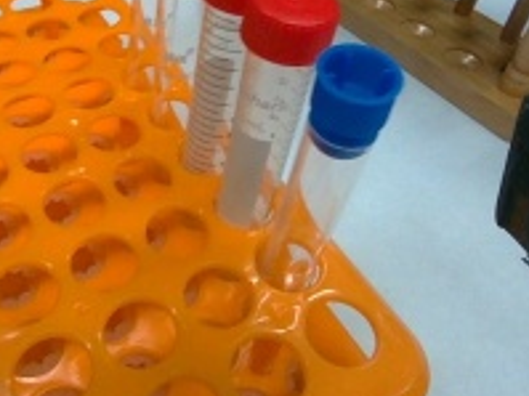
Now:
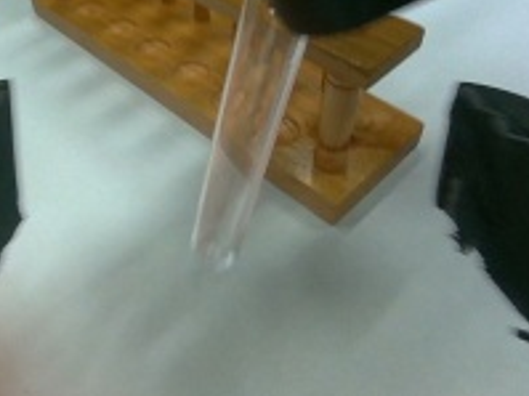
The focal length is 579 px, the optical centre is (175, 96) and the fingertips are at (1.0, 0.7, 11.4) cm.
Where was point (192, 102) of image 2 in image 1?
[381, 24]
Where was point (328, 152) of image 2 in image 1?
[520, 75]
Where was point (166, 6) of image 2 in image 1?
out of view
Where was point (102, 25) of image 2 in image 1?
out of view
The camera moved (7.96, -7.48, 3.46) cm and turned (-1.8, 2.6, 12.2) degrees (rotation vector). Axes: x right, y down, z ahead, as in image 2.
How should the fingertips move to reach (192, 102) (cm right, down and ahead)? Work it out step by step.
Same point in image 1: (381, 24)
Lens distortion: small
With the camera's turn undone = (381, 24) rotated by (1.8, -2.6, -12.2) degrees = (332, -32)
Disparity in x = 332 - 192 = 140 px
Pixels from centre = 332 - 175 = 157 px
Depth = (focal length * move right - pixels from centre * move ahead) / disparity = (579 * 7.96 - 157 * 3.46) / 140 = (4608.84 - 543.22) / 140 = 4065.62 / 140 = 29.0 cm
Right of the camera = (x - centre x) * depth / focal length = (192 - 175) * 29.0 / 579 = 0.9 cm
Down from the camera = (y - centre y) * depth / focal length = (102 - 96) * 29.0 / 579 = 0.3 cm
Offset = (right, down, depth) - fingertips = (0.9, 0.3, 29.0) - (1.0, 0.7, 11.4) = (-0.1, -0.4, 17.6) cm
Between the fingers? no
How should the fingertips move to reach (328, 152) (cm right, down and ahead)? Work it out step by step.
Same point in image 1: (520, 75)
Lens distortion: small
With the camera's turn undone = (520, 75) rotated by (1.8, -2.6, -12.2) degrees = (473, -11)
Disparity in y = -11 - 152 = -163 px
Pixels from centre = -11 - 96 = -107 px
Depth = (focal length * move down - pixels from centre * move ahead) / disparity = (579 * (-7.48) - (-107) * 3.46) / (-163) = (-4330.92 - (-370.22)) / (-163) = -3960.7 / (-163) = 24.3 cm
Right of the camera = (x - centre x) * depth / focal length = (328 - 175) * 24.3 / 579 = 6.4 cm
Down from the camera = (y - centre y) * depth / focal length = (152 - 96) * 24.3 / 579 = 2.4 cm
Offset = (right, down, depth) - fingertips = (6.4, 2.4, 24.3) - (1.0, 0.7, 11.4) = (5.4, 1.7, 12.9) cm
Between the fingers? no
